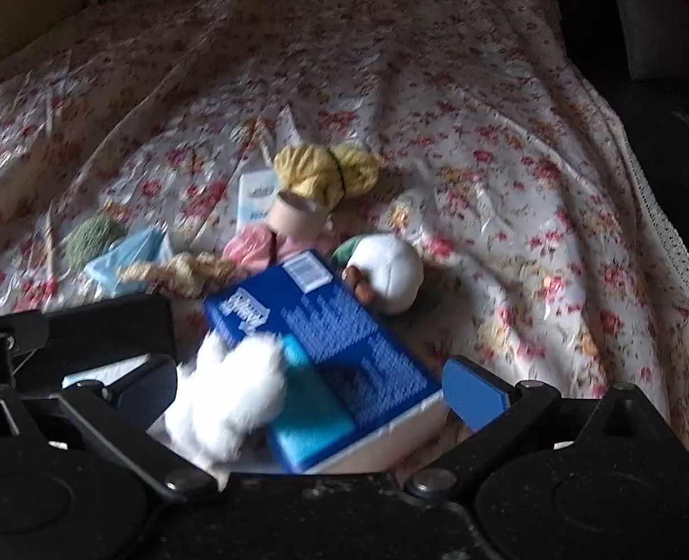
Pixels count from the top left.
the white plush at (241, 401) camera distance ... 200 millimeters
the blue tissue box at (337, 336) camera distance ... 252 millimeters
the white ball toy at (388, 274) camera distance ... 280 millimeters
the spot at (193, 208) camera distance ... 425 millimeters
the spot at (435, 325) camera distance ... 322 millimeters
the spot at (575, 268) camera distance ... 316 millimeters
